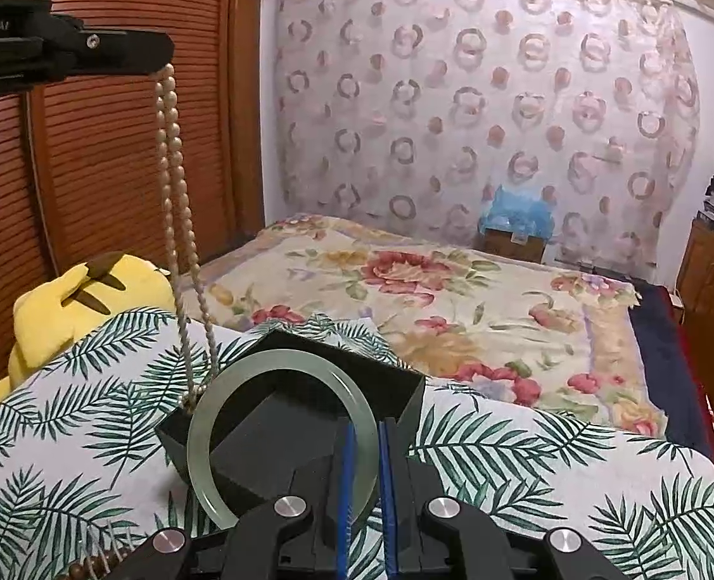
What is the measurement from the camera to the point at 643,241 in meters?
1.612

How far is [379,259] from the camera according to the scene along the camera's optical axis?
1.281 meters

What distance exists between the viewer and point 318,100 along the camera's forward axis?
6.658 feet

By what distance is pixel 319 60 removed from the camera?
6.294ft

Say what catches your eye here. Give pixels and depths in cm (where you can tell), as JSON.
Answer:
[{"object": "pearl necklace", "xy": [175, 212]}, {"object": "pale green jade bangle", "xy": [216, 408]}, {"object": "open black box", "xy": [400, 392]}, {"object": "wooden wardrobe", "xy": [70, 161], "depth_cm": 72.2}, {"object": "palm-leaf cloth", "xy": [590, 497], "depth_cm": 20.8}, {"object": "bed", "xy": [431, 282], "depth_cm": 115.4}]

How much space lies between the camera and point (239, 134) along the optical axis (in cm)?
130.4

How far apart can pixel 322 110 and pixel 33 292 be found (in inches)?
73.19

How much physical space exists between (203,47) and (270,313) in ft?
2.993

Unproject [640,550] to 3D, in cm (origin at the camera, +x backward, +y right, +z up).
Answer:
(-16.1, 18.7, -16.4)

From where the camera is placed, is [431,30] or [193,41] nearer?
[193,41]

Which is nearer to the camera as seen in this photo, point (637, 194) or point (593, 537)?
point (593, 537)

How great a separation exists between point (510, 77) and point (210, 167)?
1.464 metres

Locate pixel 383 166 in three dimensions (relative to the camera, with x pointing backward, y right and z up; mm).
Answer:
(-2072, 142, 683)

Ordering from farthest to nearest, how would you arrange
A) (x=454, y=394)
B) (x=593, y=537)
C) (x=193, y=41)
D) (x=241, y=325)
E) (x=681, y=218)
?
(x=681, y=218) > (x=193, y=41) > (x=241, y=325) > (x=454, y=394) > (x=593, y=537)

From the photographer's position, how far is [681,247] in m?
1.546

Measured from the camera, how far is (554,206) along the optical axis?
1.805 metres

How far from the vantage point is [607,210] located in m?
1.663

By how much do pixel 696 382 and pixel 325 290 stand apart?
41.17 inches
